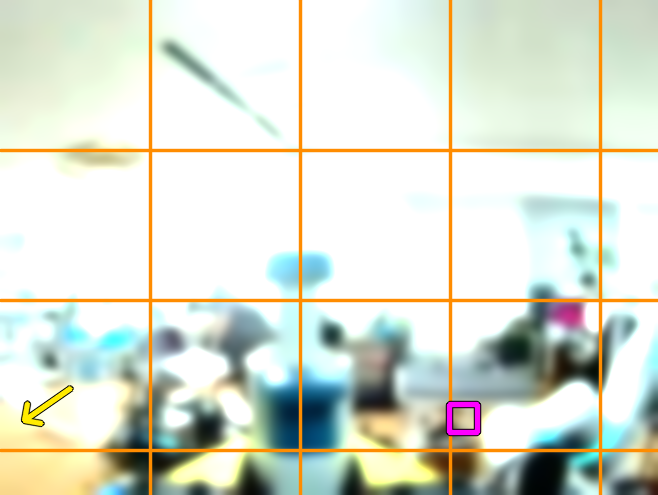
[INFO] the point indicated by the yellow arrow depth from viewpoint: 262 cm.
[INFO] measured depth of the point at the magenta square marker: 303 cm.
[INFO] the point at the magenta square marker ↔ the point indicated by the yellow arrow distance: 382 cm.
